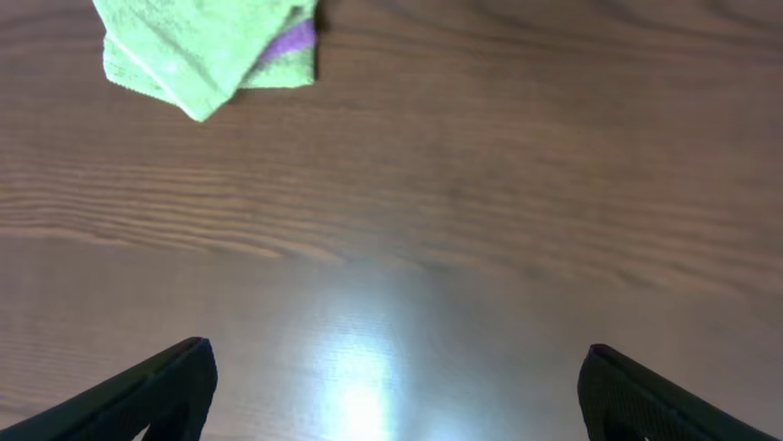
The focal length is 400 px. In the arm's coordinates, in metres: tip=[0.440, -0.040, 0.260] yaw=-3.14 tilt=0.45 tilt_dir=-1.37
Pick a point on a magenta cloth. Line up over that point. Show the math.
Magenta cloth: at (297, 38)
Going straight down, the gripper lands at: (421, 255)
Offset right in the image: about -0.105 m
Offset up in the image: about 0.184 m
Image right, in the arm's axes = (cos(yaw), sin(yaw)) = (cos(-3.14), sin(-3.14)) = (-1.000, -0.002)
Image up, in the arm's axes = (-sin(yaw), cos(yaw)) = (0.002, -1.000)
Move = offset right * image right + offset up * image up = -0.105 * (-1.000, -0.002) + 0.184 * (0.002, -1.000) = (0.105, -0.184) m
New position = tip + move = (0.440, -0.040) + (0.105, -0.184) = (0.545, -0.224) m
Distance to move = sqrt(0.105^2 + (-0.184)^2) = 0.212 m
Lined up already (within 0.02 m)? 0.212 >= 0.02, so no
